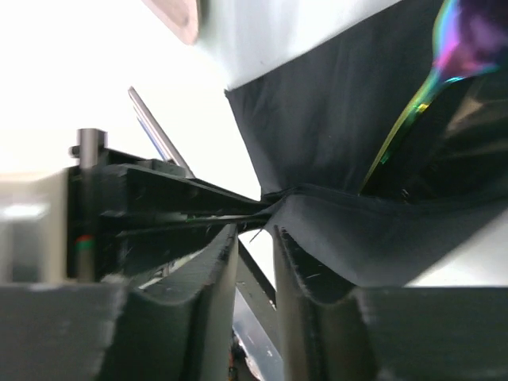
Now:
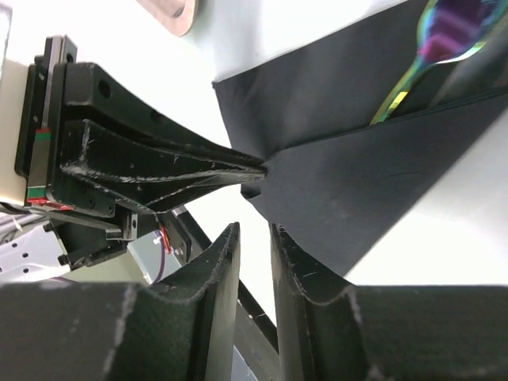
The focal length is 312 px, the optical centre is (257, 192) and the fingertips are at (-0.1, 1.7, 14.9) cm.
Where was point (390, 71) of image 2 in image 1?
[397, 88]
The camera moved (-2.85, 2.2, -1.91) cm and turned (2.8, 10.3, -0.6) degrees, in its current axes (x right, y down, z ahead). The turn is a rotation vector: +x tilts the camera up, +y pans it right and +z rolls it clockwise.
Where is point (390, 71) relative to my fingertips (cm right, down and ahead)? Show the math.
Same point in image 1: (397, 88)
Lens distortion: small
With the camera's turn undone = (397, 88) rotated by (-2.8, -10.3, 0.6) degrees = (333, 111)
Disparity in x = 333 − 390 = -57 px
Pixels from centre = 333 − 257 = 76 px
Depth = (focal length × move right − pixels from centre × move ahead) / disparity = (312 × (-2.85) − 76 × (-1.91)) / (-57) = (-889.2 − (-145.16)) / (-57) = -744.04 / (-57) = 13.1 cm
Right of the camera = (x − centre x) × depth / focal length = (390 − 257) × 13.1 / 312 = 5.6 cm
Down from the camera = (y − centre y) × depth / focal length = (71 − 192) × 13.1 / 312 = -5.1 cm
Offset = (right, down, depth) − fingertips = (5.6, -5.1, 13.1) − (-0.1, 1.7, 14.9) = (5.7, -6.8, -1.8) cm
Between the fingers? no
